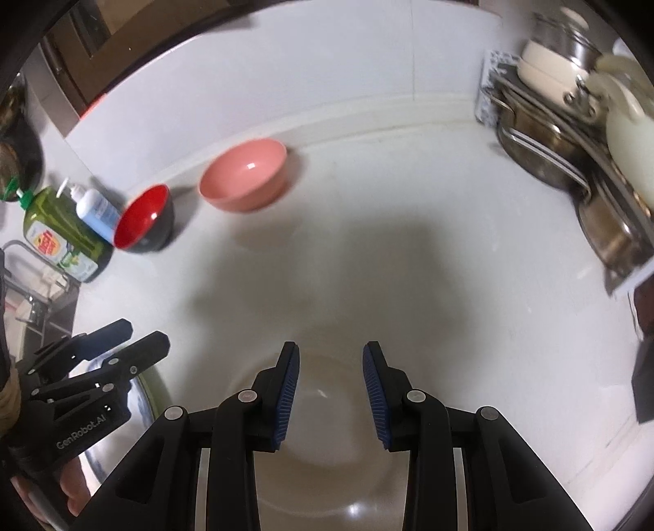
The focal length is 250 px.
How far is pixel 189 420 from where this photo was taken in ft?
0.213

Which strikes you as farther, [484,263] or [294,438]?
[484,263]

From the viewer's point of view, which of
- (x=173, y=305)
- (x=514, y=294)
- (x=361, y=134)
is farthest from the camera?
(x=361, y=134)

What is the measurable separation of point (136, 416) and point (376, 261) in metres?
0.339

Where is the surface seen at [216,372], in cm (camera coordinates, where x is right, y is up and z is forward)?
(-12.1, -9.6, 23.5)

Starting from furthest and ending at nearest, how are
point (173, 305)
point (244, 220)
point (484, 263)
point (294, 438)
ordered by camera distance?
1. point (244, 220)
2. point (173, 305)
3. point (484, 263)
4. point (294, 438)

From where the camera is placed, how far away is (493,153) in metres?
0.314

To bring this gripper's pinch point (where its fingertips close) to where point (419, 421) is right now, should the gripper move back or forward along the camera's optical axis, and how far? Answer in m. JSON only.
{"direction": "back", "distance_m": 0.064}

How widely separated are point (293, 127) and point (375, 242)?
235 millimetres

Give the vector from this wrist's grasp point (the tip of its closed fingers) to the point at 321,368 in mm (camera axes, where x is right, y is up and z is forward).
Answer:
(-9, -43, 93)

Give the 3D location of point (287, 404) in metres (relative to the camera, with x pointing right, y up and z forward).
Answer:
(-0.016, -0.045, 0.084)

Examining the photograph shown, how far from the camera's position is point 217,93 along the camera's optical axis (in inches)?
10.31

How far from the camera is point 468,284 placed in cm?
23.3

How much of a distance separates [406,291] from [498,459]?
0.664 ft

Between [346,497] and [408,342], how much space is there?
159 millimetres

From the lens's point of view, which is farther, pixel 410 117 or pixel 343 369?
pixel 410 117

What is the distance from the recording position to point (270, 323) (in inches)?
9.85

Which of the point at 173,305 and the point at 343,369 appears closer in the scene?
the point at 343,369

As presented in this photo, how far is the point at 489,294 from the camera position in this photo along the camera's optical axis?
22.4 centimetres

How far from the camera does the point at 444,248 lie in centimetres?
25.5

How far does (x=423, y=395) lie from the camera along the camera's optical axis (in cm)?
7.5

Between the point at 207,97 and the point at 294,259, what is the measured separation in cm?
28.2

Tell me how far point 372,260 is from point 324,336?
93mm

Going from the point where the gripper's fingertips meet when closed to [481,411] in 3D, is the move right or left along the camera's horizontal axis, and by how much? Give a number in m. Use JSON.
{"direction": "right", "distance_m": 0.050}

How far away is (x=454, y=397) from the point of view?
7.46 inches

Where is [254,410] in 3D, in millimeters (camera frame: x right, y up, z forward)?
(-25, -42, 72)

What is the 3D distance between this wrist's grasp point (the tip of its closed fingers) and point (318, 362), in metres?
0.104
